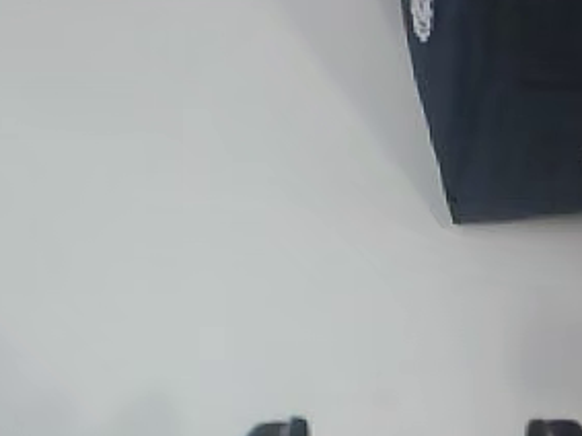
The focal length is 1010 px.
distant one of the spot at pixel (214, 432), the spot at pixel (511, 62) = spot at pixel (214, 432)
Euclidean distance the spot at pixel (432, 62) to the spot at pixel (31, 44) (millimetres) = 217
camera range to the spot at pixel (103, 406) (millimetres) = 390
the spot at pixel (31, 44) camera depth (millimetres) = 514
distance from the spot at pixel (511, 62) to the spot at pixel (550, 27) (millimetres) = 19
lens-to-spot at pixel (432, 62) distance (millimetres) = 398
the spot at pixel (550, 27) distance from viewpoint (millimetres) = 311
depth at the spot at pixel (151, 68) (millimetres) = 492
